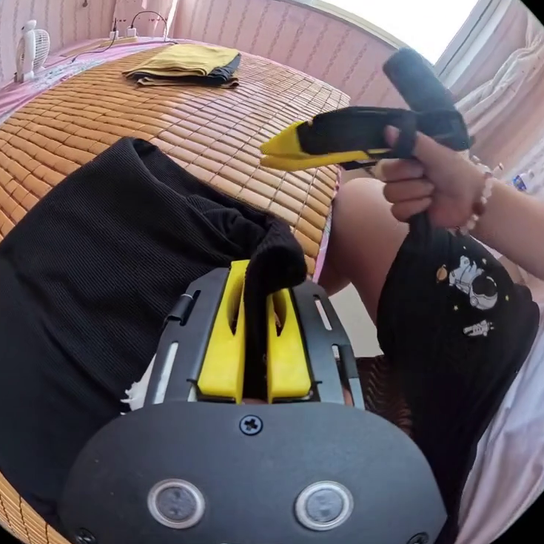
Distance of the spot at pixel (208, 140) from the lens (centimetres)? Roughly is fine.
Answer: 24
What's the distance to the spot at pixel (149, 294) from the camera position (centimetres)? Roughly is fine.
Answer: 14
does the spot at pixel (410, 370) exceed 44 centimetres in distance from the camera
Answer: no
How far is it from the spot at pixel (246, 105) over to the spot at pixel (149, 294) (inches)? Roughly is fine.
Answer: 15
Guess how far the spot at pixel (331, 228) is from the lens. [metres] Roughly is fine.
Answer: 0.30
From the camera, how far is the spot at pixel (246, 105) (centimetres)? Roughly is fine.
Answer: 32
